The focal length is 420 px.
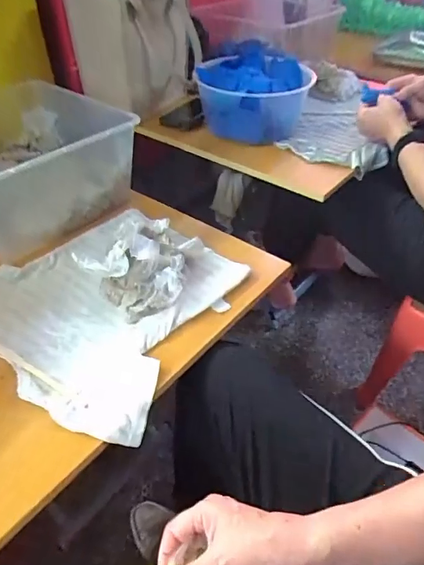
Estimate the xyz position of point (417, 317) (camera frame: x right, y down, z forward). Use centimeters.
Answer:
(38.6, 6.6, 78.5)

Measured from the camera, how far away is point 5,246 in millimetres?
654

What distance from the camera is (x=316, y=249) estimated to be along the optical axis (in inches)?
47.56

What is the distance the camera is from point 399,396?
3.365ft

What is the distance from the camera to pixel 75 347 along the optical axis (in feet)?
1.660

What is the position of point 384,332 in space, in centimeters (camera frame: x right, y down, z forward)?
(48.5, 14.0, 117.5)

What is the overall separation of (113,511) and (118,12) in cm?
91.1

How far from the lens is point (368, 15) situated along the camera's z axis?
151.6 cm

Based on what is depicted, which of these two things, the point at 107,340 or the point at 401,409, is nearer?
the point at 107,340

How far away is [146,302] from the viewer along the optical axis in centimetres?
53.6

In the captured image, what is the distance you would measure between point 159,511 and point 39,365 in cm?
47.9

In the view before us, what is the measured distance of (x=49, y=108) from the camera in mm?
806

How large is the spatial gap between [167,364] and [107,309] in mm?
127

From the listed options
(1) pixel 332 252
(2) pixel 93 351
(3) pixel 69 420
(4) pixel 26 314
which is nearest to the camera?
(3) pixel 69 420

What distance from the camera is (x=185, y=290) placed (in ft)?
1.865

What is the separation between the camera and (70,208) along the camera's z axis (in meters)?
0.651

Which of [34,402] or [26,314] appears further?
[26,314]

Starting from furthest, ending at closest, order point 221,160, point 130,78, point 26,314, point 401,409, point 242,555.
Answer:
point 401,409, point 130,78, point 221,160, point 26,314, point 242,555

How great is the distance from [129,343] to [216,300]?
129mm

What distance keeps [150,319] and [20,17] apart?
69.6 cm

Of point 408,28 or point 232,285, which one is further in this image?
point 408,28

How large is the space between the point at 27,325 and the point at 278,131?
0.625 metres

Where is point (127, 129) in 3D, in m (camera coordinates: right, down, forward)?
(-0.129, -0.234, 0.660)
